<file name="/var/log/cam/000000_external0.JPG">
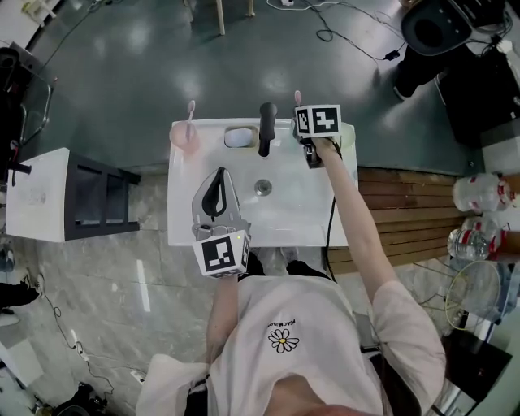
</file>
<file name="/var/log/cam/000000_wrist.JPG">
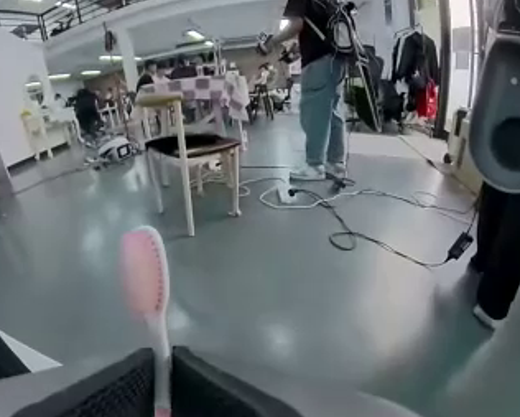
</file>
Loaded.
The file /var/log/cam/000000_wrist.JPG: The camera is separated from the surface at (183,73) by 10.5 feet.
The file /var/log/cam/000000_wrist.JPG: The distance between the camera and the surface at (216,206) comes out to 4.9 feet.
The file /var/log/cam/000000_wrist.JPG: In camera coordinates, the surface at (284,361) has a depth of 2.2 feet.
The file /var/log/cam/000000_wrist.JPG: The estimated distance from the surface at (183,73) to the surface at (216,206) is 8.7 feet.
